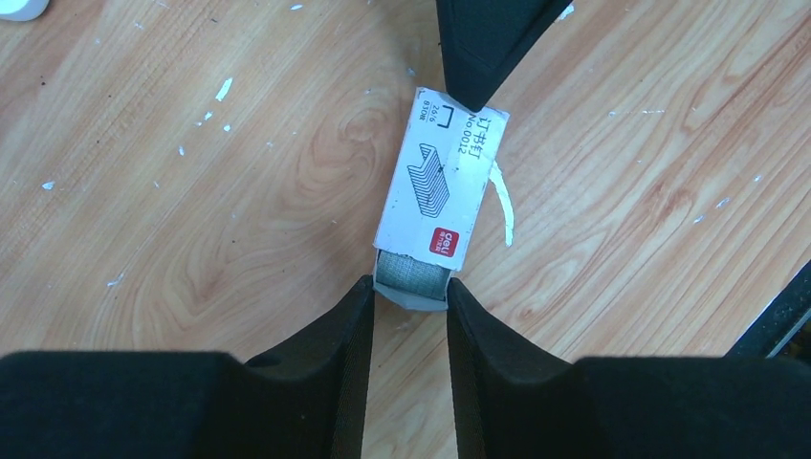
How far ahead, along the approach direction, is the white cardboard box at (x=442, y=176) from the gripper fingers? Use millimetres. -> approximately 19 millimetres
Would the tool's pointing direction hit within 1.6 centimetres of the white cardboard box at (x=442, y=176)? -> no
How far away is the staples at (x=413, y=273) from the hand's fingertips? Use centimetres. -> approximately 1.0 centimetres
